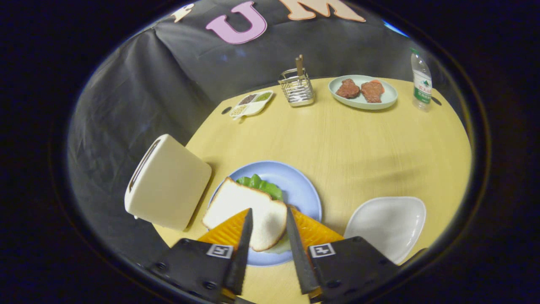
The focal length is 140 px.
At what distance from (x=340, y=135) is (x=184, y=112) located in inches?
32.59

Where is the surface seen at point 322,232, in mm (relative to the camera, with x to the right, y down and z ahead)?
(39, 69, 90)

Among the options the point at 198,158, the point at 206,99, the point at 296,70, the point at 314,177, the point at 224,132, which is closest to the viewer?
the point at 314,177

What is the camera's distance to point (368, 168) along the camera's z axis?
20.2 centimetres

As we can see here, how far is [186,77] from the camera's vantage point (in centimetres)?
59.0

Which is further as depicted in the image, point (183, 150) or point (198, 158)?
point (198, 158)

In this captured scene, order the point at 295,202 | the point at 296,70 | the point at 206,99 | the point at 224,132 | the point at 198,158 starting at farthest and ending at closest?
1. the point at 206,99
2. the point at 224,132
3. the point at 296,70
4. the point at 198,158
5. the point at 295,202

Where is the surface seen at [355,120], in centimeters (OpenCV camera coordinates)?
(19.0, -9.9, 27.4)

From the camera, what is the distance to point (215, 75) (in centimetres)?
59.3

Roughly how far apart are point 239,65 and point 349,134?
633 millimetres

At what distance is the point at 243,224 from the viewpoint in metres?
0.109

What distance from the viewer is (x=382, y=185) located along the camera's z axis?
0.173m

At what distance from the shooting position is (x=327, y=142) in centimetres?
26.9

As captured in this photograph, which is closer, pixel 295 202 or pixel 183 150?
pixel 295 202

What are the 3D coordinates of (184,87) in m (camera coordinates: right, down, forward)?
(-0.545, -0.494, 0.608)

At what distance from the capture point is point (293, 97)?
0.362 m

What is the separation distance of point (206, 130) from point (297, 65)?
460 mm

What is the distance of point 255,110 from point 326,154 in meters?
0.302

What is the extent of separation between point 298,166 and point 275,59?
0.569 m

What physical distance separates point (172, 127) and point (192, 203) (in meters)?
0.618

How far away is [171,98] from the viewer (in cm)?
56.8

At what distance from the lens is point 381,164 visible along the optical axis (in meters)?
0.194
